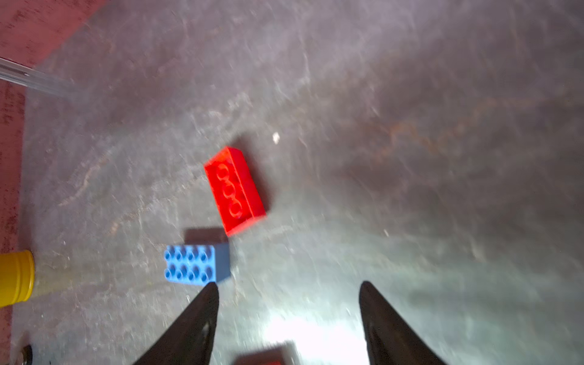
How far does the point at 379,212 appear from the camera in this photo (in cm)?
14.2

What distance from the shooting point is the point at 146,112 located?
267mm

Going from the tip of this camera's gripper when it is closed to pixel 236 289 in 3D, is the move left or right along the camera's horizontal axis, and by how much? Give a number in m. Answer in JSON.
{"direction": "left", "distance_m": 0.049}

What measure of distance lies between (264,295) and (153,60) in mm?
299

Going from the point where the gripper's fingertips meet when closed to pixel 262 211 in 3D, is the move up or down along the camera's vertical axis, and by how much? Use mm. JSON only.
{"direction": "up", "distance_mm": 25}

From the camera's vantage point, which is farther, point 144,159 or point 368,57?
point 144,159

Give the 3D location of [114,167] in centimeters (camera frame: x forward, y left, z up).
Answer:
(29.3, 24.9, 1.4)

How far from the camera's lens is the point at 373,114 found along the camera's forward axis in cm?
14.7

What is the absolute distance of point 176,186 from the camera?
23.4cm

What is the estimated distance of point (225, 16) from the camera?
21.6cm

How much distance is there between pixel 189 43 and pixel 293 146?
182mm

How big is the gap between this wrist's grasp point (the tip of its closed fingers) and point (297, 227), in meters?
0.074

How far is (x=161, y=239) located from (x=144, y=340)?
0.376 feet

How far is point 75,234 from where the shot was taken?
13.02 inches

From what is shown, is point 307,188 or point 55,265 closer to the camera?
point 307,188

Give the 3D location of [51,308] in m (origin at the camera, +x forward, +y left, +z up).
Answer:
(0.352, 0.408, -0.209)

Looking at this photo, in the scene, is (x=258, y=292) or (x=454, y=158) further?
(x=258, y=292)

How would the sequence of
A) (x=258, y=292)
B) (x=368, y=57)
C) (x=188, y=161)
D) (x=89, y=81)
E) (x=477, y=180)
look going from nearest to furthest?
(x=477, y=180), (x=368, y=57), (x=258, y=292), (x=188, y=161), (x=89, y=81)

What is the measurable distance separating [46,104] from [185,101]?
1.400 feet

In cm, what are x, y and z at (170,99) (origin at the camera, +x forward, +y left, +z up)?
(24.8, 14.3, 8.9)

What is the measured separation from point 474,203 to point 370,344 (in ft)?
0.321

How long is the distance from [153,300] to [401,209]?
28.0 cm

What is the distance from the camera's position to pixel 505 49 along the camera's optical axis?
0.387ft

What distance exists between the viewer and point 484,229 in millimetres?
118

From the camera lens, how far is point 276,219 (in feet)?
0.580

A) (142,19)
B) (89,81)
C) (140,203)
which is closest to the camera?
(140,203)

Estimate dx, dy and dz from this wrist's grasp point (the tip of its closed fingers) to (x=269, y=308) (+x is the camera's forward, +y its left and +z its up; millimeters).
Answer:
(79, 16, -53)
